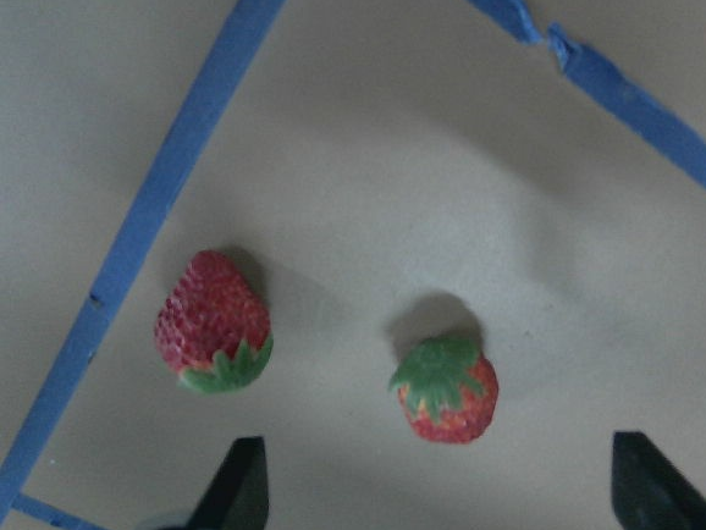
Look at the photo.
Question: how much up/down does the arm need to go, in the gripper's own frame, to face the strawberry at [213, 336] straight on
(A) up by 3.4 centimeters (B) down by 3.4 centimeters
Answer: A

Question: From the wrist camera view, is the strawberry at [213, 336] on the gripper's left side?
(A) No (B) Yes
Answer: B

